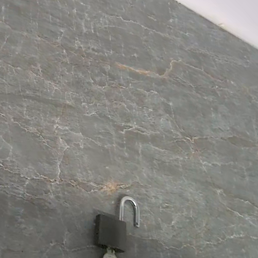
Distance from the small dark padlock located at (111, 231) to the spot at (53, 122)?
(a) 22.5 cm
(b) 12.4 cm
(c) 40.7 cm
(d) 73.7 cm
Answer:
(b)
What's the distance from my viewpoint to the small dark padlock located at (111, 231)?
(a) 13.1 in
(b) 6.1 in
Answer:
(a)
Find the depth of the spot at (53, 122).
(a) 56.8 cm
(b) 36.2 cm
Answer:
(b)
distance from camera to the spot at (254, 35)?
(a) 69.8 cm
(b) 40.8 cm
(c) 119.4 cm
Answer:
(a)
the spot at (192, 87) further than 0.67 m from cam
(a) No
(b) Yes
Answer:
(a)
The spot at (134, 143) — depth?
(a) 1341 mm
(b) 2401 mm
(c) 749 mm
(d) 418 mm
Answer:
(d)
